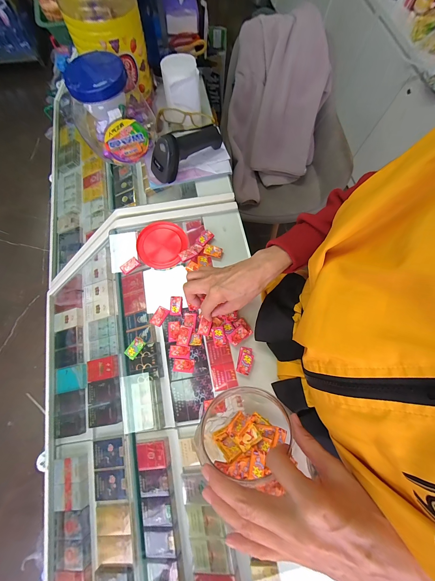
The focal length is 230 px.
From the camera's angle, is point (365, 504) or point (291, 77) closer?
point (365, 504)

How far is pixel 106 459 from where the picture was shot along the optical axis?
0.55 metres

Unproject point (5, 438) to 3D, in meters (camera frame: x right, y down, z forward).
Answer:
(-0.967, 0.677, 1.038)

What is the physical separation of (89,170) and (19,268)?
91.7 cm

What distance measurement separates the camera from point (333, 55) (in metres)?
1.11

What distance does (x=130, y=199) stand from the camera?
72.3 cm

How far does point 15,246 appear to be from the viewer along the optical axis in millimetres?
1339

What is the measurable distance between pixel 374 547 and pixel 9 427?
1464 mm

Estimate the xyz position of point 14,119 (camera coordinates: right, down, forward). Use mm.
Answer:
(-1383, -1160, 1545)

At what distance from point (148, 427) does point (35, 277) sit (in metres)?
1.26

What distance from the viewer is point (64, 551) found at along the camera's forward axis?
0.51m

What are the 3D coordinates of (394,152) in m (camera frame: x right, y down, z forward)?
(0.866, -0.674, 1.110)

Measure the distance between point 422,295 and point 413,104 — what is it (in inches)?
50.96

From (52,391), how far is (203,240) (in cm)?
60.2

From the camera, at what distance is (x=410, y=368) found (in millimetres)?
152

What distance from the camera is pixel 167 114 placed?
54.8 cm

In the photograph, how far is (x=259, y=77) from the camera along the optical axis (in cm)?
85.4

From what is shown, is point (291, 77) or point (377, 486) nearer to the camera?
point (377, 486)

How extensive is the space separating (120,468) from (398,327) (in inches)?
25.83

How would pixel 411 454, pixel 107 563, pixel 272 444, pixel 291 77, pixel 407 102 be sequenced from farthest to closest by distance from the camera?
pixel 407 102, pixel 291 77, pixel 107 563, pixel 272 444, pixel 411 454

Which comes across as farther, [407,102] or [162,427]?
[407,102]

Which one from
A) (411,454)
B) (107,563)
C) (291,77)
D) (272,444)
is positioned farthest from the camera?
(291,77)

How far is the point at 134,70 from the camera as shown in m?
0.46
